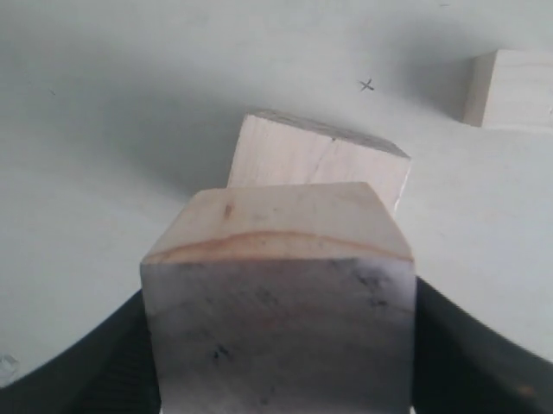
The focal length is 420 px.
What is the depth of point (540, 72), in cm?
21.0
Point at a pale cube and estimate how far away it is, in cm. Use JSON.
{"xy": [511, 85], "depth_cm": 21.3}
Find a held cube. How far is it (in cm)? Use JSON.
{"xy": [276, 303], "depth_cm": 8.9}
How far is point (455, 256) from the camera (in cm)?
27.3
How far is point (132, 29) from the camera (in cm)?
27.9
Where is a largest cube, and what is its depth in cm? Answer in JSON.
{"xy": [314, 165], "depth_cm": 19.8}
